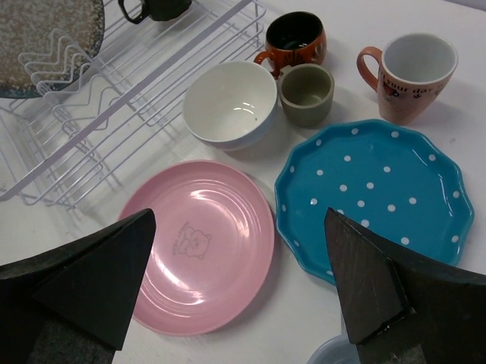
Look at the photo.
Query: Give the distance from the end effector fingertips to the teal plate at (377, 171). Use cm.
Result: 24.1 centimetres
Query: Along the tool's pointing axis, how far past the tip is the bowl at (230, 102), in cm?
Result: 25.1 centimetres
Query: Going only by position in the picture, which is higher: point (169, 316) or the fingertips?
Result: the fingertips
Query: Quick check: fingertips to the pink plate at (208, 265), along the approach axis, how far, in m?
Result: 0.062 metres
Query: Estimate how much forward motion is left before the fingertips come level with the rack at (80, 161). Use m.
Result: 0.228 metres
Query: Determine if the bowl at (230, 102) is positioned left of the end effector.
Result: yes
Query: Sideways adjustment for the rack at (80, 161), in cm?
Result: left by 25.3 centimetres
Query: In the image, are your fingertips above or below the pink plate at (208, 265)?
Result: above
